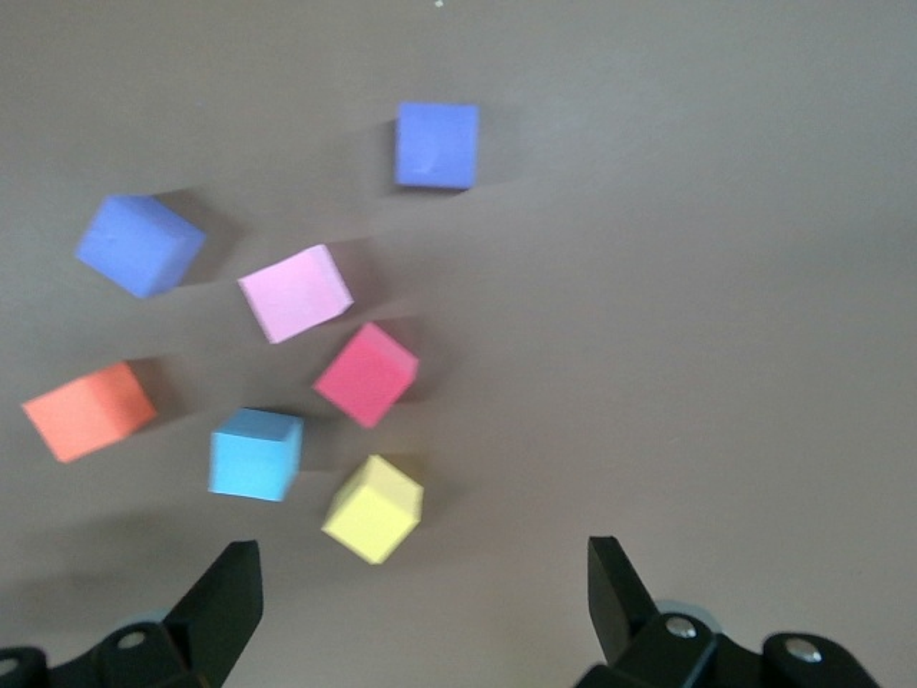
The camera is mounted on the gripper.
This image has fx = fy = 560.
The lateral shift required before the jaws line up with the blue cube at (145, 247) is 24.0 cm to the left.
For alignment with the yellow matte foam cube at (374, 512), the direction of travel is left.
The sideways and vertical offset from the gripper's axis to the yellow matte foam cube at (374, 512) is 6.5 cm to the left and 12.9 cm down.
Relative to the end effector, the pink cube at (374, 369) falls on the left.
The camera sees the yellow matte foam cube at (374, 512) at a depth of 50.1 cm.
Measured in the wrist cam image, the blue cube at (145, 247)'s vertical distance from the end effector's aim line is 10.6 cm up.
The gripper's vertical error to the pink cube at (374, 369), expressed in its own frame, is 0.5 cm up.
